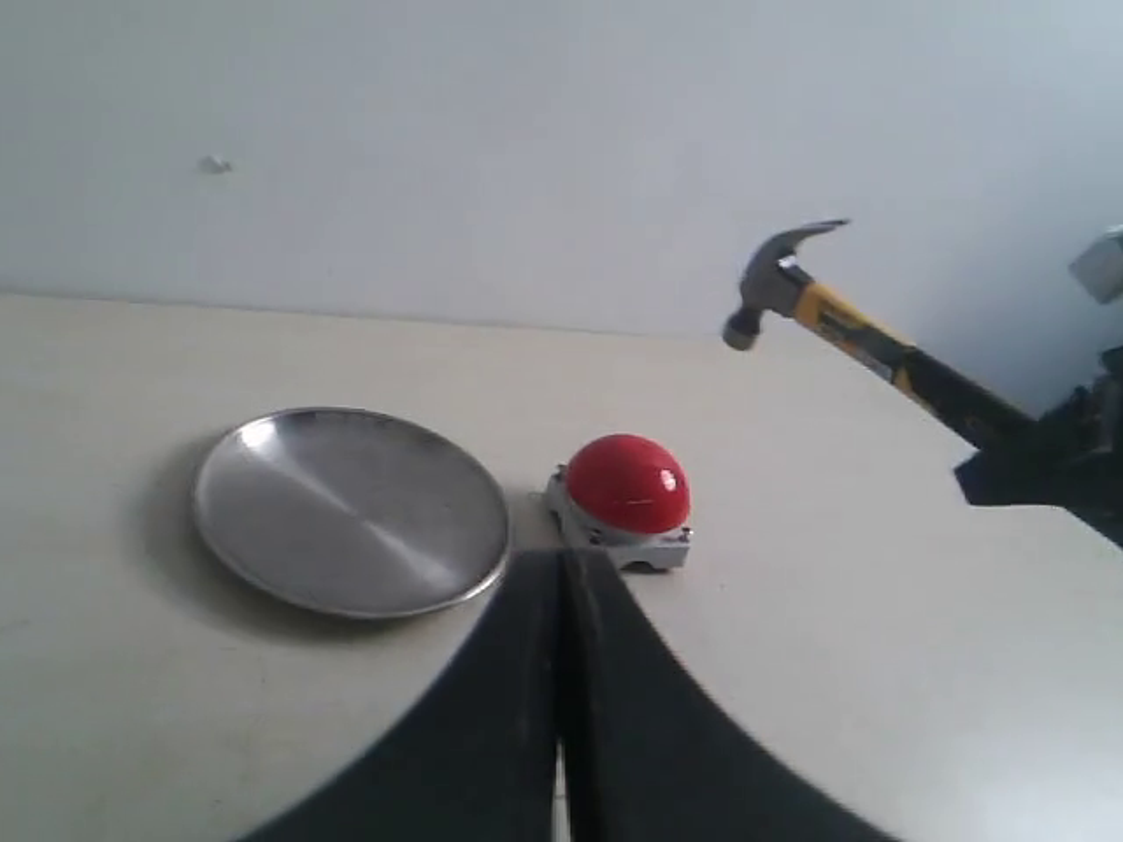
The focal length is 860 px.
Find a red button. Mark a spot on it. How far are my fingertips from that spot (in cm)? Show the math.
Where the fingertips would meet: at (570, 612), depth ~ 12.0 cm
Red button: at (625, 481), depth ~ 57.3 cm
Forward = object depth - fingertip depth = 57.3 - 12.0 = 45.3 cm
Right of the fingertips ~ 4.3 cm
Down from the fingertips ~ 3.4 cm
Straight-line distance = sqrt(forward**2 + right**2 + down**2) = sqrt(45.3**2 + 4.3**2 + 3.4**2) = 45.6 cm
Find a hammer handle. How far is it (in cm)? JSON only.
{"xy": [965, 407], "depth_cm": 35.1}
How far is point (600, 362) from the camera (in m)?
0.853
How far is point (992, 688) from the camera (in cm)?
60.8
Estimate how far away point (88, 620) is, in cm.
43.2
